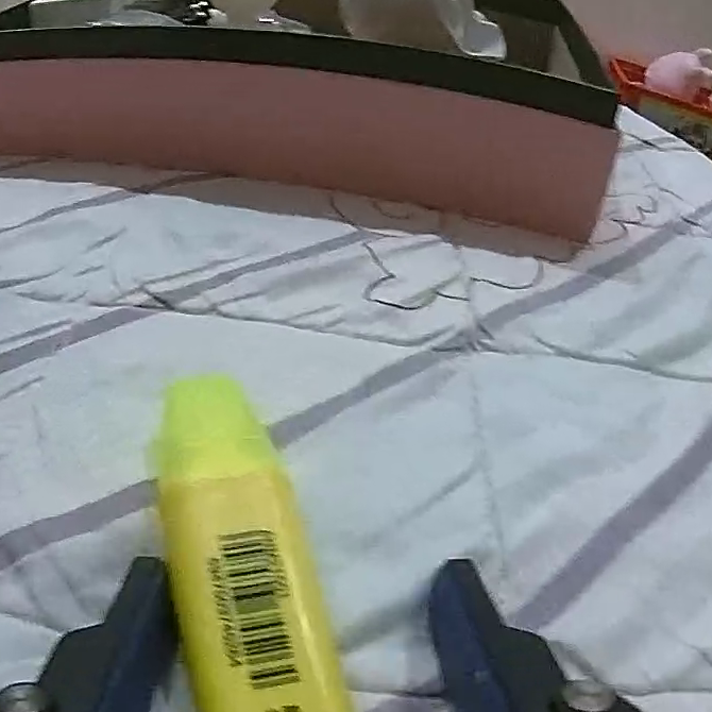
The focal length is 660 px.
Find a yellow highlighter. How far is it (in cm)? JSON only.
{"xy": [260, 655], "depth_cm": 9.8}
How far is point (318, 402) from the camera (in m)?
0.156
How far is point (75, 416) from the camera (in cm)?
14.9
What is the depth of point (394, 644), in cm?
11.3
